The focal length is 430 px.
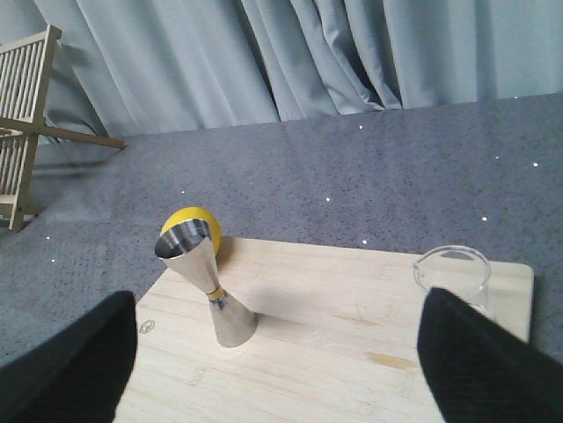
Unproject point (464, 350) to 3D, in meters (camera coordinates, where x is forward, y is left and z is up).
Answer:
(0.094, -0.039, -0.032)

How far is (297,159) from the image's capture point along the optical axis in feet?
2.182

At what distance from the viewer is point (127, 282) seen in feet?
1.819

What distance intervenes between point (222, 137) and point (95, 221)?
0.276 m

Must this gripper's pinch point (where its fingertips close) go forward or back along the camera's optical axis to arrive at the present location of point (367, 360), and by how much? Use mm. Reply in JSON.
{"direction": "forward", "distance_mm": 214}

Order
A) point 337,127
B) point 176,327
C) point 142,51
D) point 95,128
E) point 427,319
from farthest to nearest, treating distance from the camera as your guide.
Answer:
point 95,128 → point 142,51 → point 337,127 → point 176,327 → point 427,319

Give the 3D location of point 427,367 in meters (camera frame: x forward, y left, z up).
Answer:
(0.112, -0.037, -0.042)

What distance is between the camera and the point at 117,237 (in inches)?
26.00

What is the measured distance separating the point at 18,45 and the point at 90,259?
52.5cm

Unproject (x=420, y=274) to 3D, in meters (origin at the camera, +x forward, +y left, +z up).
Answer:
(0.306, -0.096, -0.051)

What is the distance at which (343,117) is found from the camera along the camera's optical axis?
0.727 metres

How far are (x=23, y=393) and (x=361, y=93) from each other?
67.2 cm

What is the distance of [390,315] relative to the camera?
1.175 ft

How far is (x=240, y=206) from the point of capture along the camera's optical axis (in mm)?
611

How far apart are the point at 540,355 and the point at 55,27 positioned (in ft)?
3.217

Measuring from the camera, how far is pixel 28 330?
1.782 feet

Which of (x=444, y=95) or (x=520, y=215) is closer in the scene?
(x=520, y=215)

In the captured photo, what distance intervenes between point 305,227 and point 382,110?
28.4cm

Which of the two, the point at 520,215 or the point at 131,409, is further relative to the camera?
the point at 520,215

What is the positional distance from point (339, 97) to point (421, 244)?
0.368 meters

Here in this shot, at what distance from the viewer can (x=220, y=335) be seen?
0.389m

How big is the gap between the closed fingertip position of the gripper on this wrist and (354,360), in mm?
242

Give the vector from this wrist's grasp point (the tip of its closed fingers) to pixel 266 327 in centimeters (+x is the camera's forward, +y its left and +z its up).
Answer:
(27.5, 1.8, -8.2)

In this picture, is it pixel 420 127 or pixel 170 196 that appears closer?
pixel 420 127

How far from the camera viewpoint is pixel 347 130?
0.686m

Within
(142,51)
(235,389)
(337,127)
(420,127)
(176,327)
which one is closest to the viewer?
(235,389)

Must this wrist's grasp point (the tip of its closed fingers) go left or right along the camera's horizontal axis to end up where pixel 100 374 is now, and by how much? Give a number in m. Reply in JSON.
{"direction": "left", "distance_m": 0.040}
